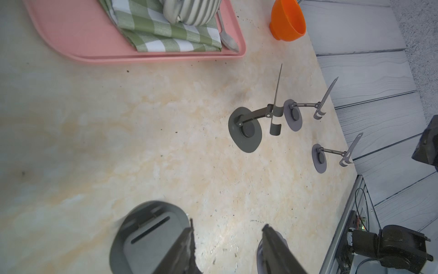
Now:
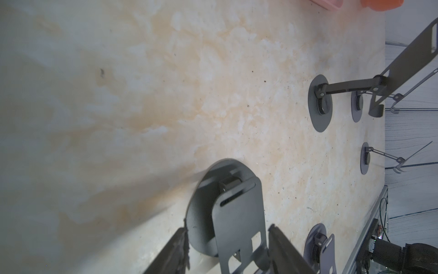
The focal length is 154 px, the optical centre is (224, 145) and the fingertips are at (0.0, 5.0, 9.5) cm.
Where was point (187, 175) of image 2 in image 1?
[107, 225]
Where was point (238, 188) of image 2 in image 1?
[151, 225]
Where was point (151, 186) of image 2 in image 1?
[72, 241]
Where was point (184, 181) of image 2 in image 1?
[104, 230]
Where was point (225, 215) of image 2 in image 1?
[138, 249]
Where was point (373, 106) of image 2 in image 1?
[271, 127]
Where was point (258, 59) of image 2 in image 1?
[165, 118]
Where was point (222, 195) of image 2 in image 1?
[132, 234]
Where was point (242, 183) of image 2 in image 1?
[155, 219]
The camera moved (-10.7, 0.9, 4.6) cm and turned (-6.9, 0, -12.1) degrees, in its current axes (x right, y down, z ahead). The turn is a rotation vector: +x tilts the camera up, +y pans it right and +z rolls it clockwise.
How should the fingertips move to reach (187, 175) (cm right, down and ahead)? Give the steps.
In image 1: (107, 225)
Lens distortion: small
Without the rotation = (107, 225) rotated by (6.9, 0, 12.1) degrees = (100, 178)
Disparity in x = 100 - 187 = -87 px
Pixels from centre = 100 - 224 = -124 px
Depth = (focal length * move right - pixels from centre * move ahead) / disparity = (154 * (-10.7) - (-124) * 4.6) / (-87) = (-1647.8 - (-570.4)) / (-87) = -1077.4 / (-87) = 12.4 cm
Right of the camera = (x - centre x) * depth / focal length = (187 - 224) * 12.4 / 154 = -3.0 cm
Down from the camera = (y - centre y) * depth / focal length = (175 - 145) * 12.4 / 154 = 2.4 cm
From the fingertips = (right, down, depth) - fingertips = (-3.0, 2.4, 12.4) - (0.0, 5.0, 9.5) = (-3.0, -2.6, 2.9) cm
Is that point where the fingertips would close? no
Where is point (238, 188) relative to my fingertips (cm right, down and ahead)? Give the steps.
In image 1: (151, 225)
Lens distortion: small
Without the rotation = (151, 225) rotated by (6.9, 0, 12.1) degrees = (142, 187)
Disparity in x = 142 - 238 = -96 px
Pixels from centre = 142 - 224 = -82 px
Depth = (focal length * move right - pixels from centre * move ahead) / disparity = (154 * (-10.7) - (-82) * 4.6) / (-96) = (-1647.8 - (-377.2)) / (-96) = -1270.6 / (-96) = 13.2 cm
Right of the camera ≈ 1.3 cm
Down from the camera ≈ 3.5 cm
From the fingertips = (right, down, depth) - fingertips = (1.3, 3.5, 13.2) - (0.0, 5.0, 9.5) = (1.3, -1.5, 3.7) cm
Is that point where the fingertips would close? no
